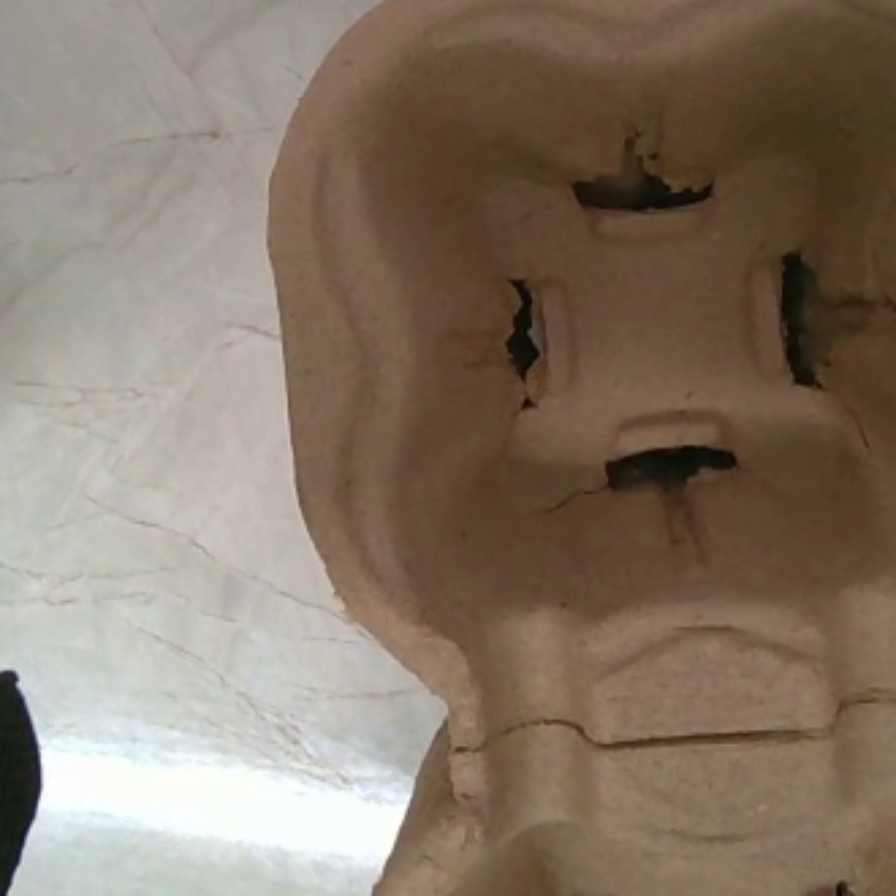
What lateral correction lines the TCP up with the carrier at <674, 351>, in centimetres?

right by 2.1

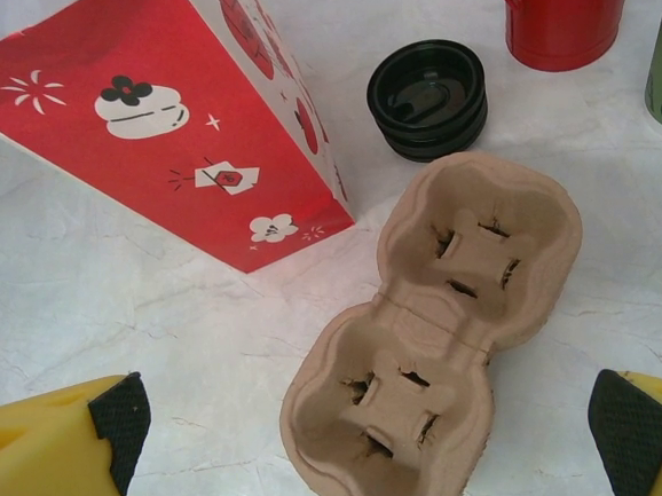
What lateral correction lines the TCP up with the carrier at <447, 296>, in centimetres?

right by 4.6

